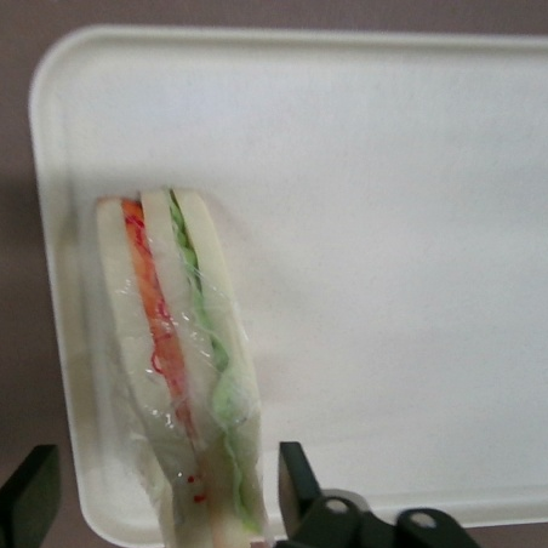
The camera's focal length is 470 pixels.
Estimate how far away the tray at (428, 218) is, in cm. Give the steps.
Actual size ~ 24.3 cm
Edge pixels: (324, 34), (324, 485)
Size in pixels = 485 - 34 = 451 px
Depth = focal length * actual size / size in pixels = 470 * 24.3 / 451 = 25.3 cm
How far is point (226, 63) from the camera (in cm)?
20.7
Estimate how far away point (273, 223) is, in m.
0.231
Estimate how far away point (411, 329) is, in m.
0.256
